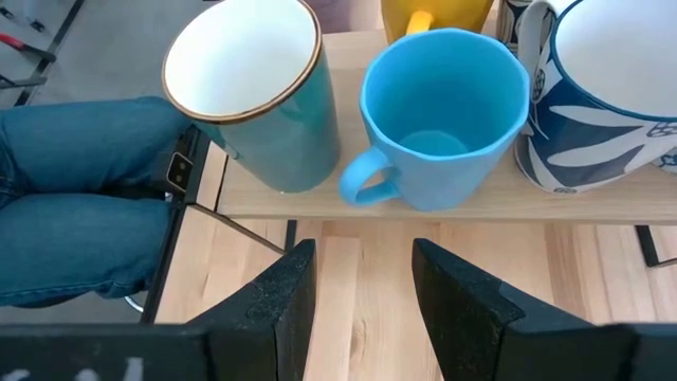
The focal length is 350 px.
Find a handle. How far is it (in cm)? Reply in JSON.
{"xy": [372, 162], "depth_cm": 19.8}
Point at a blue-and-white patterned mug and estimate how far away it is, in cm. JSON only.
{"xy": [600, 128], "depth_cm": 16.6}
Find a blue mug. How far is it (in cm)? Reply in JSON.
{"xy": [248, 83], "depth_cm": 19.4}
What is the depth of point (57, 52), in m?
2.014
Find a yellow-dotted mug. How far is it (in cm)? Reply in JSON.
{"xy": [413, 16], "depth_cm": 23.2}
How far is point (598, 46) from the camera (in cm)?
17.7
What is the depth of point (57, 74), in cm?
193.0
